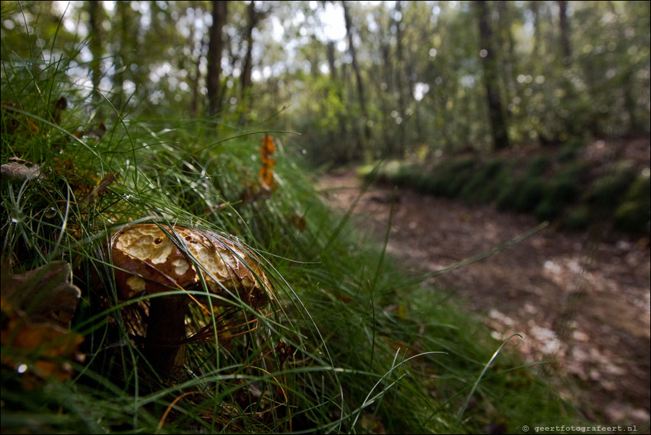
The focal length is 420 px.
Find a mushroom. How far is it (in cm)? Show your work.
Location: (182, 271)
Edges: (115, 280), (265, 277)
Size in the image = sqrt((265 - 115)**2 + (280 - 277)**2) = 150 px
Physical size ~ 9.5 cm
Distance from the camera = focal length * physical size / size in the image = 420 * 9.5 / 150 = 26.6 cm
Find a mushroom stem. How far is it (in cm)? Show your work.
Location: (166, 332)
Edges: (162, 373), (169, 296)
Size in the image = sqrt((169 - 162)**2 + (373 - 296)**2) = 77 px
Physical size ~ 5.0 cm
Distance from the camera = focal length * physical size / size in the image = 420 * 5.0 / 77 = 27.3 cm
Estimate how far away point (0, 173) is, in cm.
28.0
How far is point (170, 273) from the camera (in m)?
0.25
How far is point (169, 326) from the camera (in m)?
0.27
